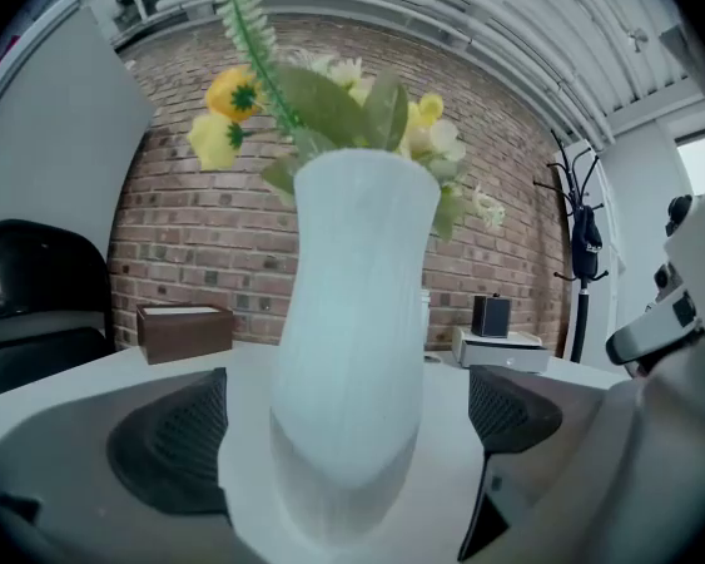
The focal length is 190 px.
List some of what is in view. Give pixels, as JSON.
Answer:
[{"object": "vase", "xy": [353, 330]}]

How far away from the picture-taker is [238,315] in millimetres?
488

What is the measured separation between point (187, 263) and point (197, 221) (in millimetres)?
132

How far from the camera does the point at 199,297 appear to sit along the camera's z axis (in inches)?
18.33

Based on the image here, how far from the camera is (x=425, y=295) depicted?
48.6cm

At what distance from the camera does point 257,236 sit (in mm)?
500

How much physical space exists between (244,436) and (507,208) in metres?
1.112

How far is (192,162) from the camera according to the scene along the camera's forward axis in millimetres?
451

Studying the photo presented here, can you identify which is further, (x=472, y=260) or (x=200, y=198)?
(x=472, y=260)

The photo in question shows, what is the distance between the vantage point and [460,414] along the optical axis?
0.252 metres

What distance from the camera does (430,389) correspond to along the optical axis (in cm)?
33.9

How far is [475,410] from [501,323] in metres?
0.516

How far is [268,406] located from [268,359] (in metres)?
0.180

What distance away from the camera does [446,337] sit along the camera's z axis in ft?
2.004

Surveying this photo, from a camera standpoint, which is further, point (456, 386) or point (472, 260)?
point (472, 260)

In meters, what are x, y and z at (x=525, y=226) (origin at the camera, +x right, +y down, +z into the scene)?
(0.841, -0.273, 0.714)

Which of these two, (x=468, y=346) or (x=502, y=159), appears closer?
(x=468, y=346)

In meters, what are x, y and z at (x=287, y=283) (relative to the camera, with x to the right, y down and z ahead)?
(-0.183, 0.005, 0.516)
